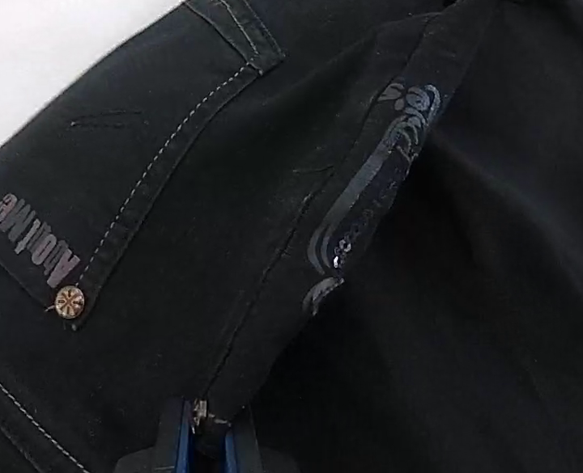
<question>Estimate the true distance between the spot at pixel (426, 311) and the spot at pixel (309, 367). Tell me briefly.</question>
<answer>approx 4 cm</answer>
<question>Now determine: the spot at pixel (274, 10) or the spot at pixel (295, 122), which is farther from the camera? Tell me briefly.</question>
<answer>That would be the spot at pixel (274, 10).</answer>
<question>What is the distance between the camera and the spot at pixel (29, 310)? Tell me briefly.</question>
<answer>14 cm, roughly.</answer>
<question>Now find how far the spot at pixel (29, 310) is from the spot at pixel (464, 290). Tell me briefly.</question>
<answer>Approximately 14 cm.</answer>
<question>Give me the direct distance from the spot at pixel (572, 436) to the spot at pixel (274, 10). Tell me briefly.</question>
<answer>Somewhere around 19 cm.</answer>
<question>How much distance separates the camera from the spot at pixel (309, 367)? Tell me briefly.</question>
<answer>The camera is 14 cm from the spot at pixel (309, 367).</answer>
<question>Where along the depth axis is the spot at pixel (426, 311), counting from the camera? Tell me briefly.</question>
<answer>Depth: 15 cm.</answer>
